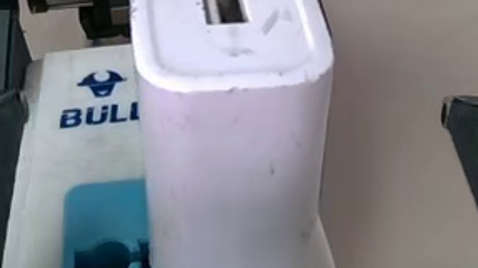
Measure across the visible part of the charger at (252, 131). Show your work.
Actual size ≈ 2.4 cm
Opposite edges: (143, 141), (324, 125)
Size in pixels = √((324 − 143)² + (141 − 125)²) = 182 px
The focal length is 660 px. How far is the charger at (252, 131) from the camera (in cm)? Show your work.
Depth = focal length × actual size / size in pixels = 660 × 2.4 / 182 = 8.7 cm
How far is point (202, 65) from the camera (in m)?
0.08
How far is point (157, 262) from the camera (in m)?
0.09
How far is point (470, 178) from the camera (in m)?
0.09
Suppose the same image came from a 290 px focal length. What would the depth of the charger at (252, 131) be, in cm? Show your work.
Depth = focal length × actual size / size in pixels = 290 × 2.4 / 182 = 3.8 cm
